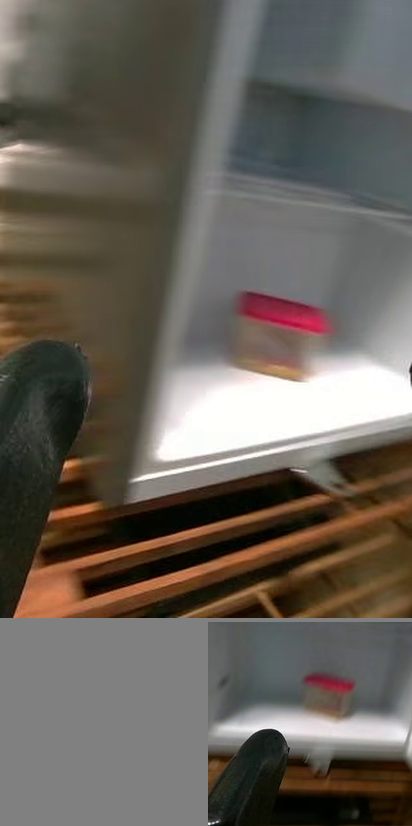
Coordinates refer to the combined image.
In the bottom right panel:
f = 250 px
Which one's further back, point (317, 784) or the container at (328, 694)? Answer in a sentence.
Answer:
Between point (317, 784) and the container at (328, 694), the object deeper in the scene is the container at (328, 694).
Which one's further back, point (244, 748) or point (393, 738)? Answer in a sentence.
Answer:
Between point (244, 748) and point (393, 738), the object deeper in the scene is point (393, 738).
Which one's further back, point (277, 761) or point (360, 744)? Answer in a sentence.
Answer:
Between point (277, 761) and point (360, 744), the object deeper in the scene is point (360, 744).
